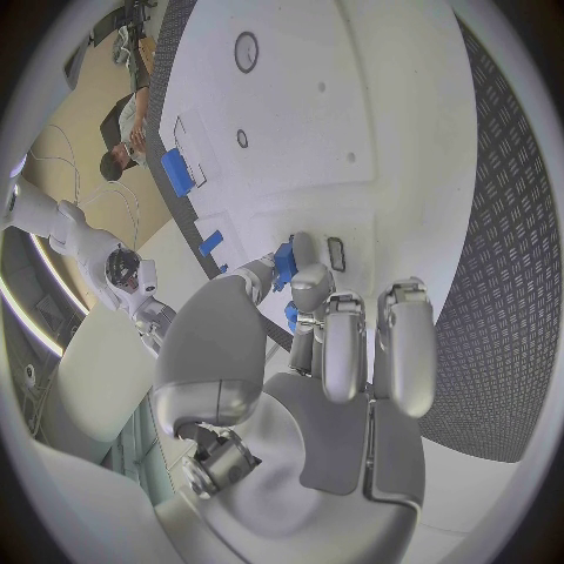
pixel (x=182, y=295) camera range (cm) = 133.9
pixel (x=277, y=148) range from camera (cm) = 8.5
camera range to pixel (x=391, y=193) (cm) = 6.3
